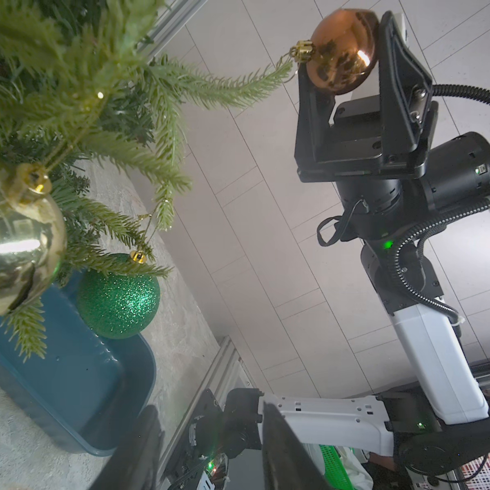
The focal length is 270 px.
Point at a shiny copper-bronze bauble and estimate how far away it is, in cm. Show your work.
Position in the image: (337, 54)
Endpoints: (312, 50), (375, 53)
Size in pixels = sqrt((375 - 312)^2 + (53 - 50)^2) = 63 px
Real size ≈ 4.2 cm
Depth = focal length * real size / size in pixels = 270 * 4.2 / 63 = 18.0 cm
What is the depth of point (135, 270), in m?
0.164
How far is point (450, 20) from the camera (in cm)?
51.3
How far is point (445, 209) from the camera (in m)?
0.290
